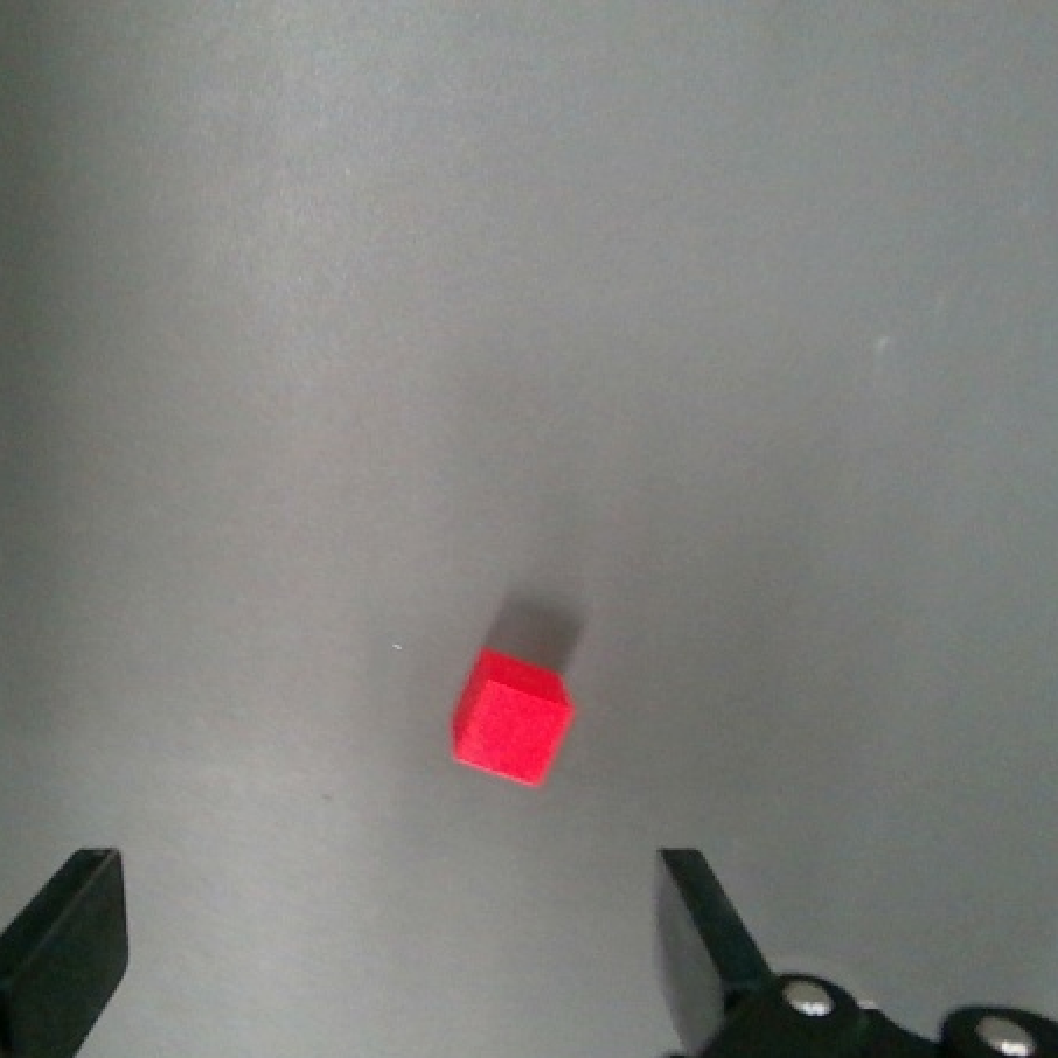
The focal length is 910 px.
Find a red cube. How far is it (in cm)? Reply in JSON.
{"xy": [514, 711], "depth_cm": 33.9}
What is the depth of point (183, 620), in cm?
36.3
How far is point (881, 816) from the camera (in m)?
0.393
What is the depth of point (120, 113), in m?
0.312
